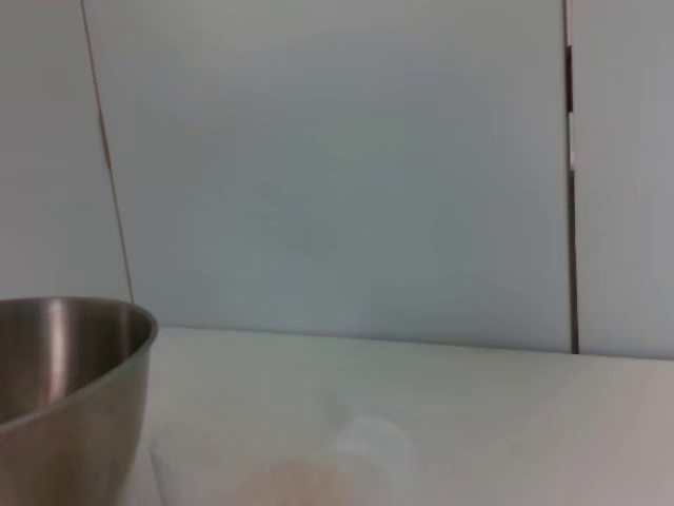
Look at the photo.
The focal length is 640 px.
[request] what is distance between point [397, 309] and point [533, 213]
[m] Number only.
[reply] 0.13
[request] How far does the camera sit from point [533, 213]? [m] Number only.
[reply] 0.43
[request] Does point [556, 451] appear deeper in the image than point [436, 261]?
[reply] nope
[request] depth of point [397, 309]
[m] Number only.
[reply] 0.50
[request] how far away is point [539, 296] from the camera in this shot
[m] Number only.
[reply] 0.45
